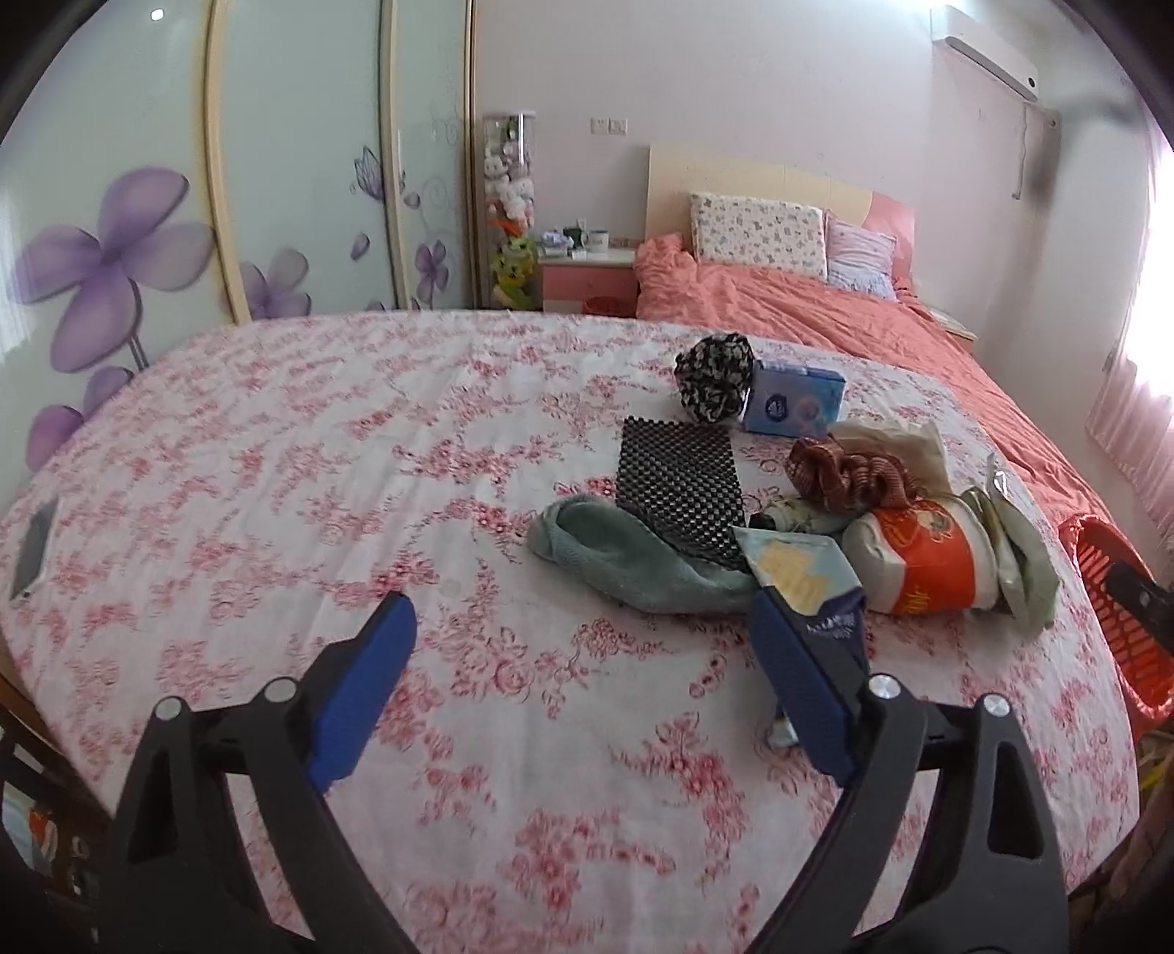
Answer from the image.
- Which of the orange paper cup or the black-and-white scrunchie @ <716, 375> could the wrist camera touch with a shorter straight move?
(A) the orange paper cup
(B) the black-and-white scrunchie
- (A)
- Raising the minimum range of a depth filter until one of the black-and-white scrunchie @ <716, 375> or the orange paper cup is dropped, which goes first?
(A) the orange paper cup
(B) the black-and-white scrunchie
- (A)
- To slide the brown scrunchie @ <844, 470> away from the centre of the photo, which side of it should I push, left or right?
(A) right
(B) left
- (B)
